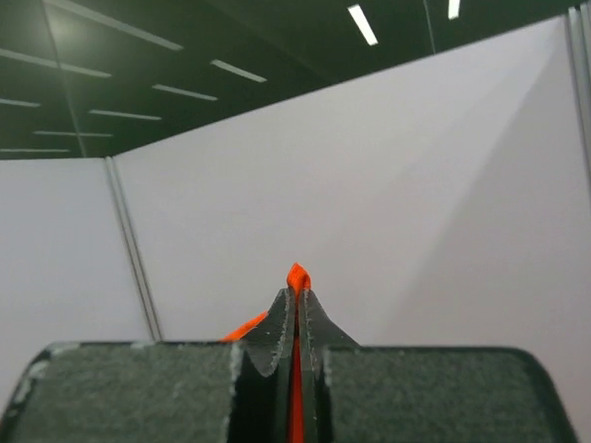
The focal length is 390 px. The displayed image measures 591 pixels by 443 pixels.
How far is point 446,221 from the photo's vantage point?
0.86m

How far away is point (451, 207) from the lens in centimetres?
85.1

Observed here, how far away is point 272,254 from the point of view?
3.299 ft

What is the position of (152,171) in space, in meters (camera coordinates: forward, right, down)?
(1.035, -0.388, -0.136)

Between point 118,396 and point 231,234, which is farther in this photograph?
point 231,234

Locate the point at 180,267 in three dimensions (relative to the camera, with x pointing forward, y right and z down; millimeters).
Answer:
(1103, -330, 129)

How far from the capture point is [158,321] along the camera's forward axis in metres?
1.19

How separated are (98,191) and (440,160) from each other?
2.910ft

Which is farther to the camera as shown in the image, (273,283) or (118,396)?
(273,283)

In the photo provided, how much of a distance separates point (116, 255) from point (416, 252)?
0.82m

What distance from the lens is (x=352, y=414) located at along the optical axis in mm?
33

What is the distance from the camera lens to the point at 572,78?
71.4cm

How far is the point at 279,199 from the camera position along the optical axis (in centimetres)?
95.7

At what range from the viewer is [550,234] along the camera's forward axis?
80.4 centimetres

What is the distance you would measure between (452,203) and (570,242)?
0.26 m

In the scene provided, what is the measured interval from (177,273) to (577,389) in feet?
3.49

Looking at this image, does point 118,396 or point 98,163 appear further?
point 98,163

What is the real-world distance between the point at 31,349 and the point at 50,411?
40.16 inches

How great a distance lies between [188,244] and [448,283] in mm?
689

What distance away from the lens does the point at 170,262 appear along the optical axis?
1108mm

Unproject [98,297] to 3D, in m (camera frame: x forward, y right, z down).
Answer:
(1.015, -0.526, 0.203)
